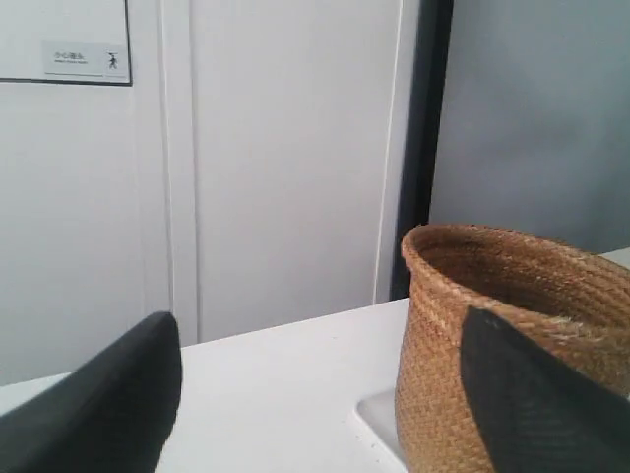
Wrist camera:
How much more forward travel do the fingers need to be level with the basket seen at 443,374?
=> 26.1 centimeters.
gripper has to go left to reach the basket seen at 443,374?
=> No.
